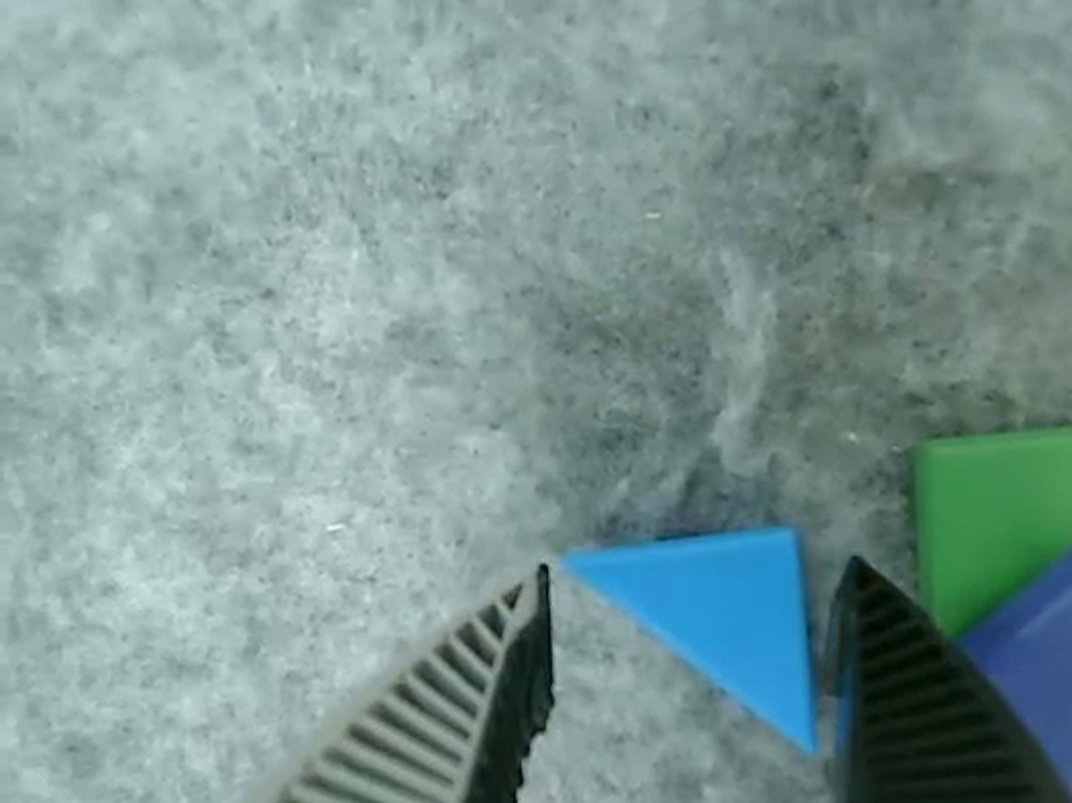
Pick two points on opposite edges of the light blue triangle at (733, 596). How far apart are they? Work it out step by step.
Real span ≈ 2.3 cm
Opposite edges: (684, 659), (786, 529)
Span in the image = sqrt((786 - 684)^2 + (659 - 529)^2) = 165 px
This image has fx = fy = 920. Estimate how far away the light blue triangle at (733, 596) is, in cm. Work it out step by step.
Distance = focal length * real span / span in the image = 920 * 2.3 / 165 = 12.8 cm
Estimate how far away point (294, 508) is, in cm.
13.4
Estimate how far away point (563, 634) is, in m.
0.14
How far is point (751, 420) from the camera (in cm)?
13.4
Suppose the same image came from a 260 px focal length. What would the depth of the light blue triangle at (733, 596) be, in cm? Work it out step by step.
Distance = focal length * real span / span in the image = 260 * 2.3 / 165 = 3.6 cm
